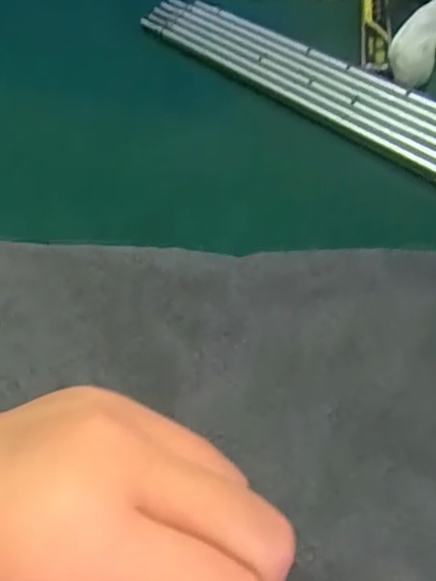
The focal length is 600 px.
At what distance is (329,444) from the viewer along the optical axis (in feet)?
0.593

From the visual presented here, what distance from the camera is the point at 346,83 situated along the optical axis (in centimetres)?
31.4

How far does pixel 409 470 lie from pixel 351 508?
2.1 cm

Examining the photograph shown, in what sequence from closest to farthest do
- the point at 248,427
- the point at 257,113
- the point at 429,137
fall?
1. the point at 248,427
2. the point at 429,137
3. the point at 257,113

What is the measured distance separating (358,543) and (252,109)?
41.7 cm

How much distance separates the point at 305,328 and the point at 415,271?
0.158 feet

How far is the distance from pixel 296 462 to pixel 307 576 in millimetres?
33

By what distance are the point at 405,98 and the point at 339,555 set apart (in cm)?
22.5

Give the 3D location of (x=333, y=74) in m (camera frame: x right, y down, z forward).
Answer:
(0.059, -0.111, 0.320)

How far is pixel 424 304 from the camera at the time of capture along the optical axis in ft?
0.707

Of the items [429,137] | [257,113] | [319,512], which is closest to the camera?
[319,512]

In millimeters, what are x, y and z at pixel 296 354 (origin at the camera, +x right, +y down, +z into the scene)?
(26, 21, 201)

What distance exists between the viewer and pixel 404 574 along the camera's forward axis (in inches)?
6.06

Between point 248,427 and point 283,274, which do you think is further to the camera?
point 283,274

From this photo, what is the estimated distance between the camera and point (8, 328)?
21.9 centimetres

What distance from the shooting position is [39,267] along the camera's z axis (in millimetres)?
231

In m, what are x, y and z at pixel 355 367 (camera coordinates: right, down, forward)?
(0.045, 0.025, 0.199)

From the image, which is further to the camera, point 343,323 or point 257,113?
point 257,113

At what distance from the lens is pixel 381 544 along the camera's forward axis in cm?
15.9

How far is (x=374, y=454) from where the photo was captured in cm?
17.8

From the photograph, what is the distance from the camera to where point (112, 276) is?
8.74 inches

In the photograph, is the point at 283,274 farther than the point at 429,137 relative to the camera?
No

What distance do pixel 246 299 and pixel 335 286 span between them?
3.4 centimetres
